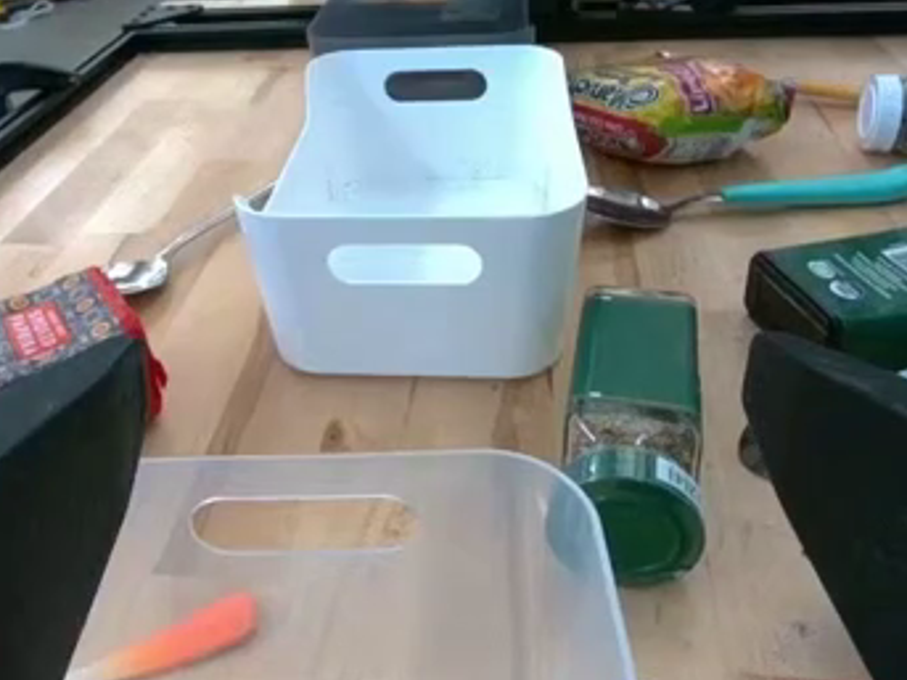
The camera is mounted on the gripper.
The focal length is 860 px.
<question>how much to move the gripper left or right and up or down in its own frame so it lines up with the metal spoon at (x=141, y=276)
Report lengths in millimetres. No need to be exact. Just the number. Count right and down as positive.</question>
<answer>(-124, 116)</answer>
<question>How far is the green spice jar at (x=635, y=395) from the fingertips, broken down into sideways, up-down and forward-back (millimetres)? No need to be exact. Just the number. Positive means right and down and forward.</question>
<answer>(75, 92, 144)</answer>
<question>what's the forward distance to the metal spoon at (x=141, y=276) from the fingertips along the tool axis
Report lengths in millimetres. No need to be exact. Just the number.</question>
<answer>292</answer>
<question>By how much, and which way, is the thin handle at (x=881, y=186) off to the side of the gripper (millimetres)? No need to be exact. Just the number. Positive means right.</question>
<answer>257</answer>
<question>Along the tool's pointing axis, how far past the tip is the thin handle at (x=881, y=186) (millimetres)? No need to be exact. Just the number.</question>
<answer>329</answer>
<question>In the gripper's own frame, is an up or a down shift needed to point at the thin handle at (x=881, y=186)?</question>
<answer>down</answer>
